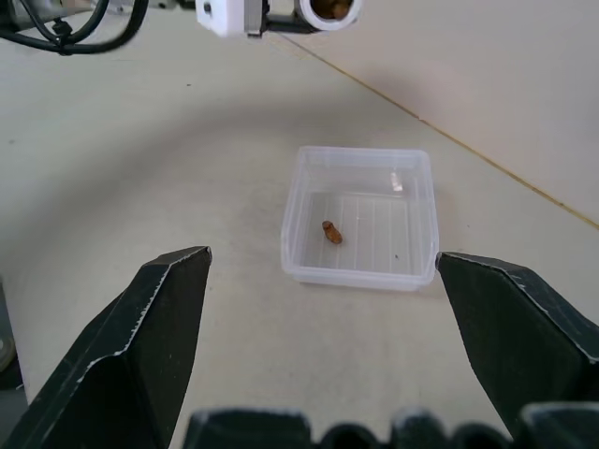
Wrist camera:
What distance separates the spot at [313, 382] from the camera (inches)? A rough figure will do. 9 in
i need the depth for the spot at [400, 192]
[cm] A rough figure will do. 31 cm
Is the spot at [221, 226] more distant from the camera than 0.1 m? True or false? true
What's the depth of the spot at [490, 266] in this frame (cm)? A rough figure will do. 8 cm
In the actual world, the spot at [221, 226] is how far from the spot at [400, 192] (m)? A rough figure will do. 0.15 m
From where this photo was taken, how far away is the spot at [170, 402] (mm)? 71 mm
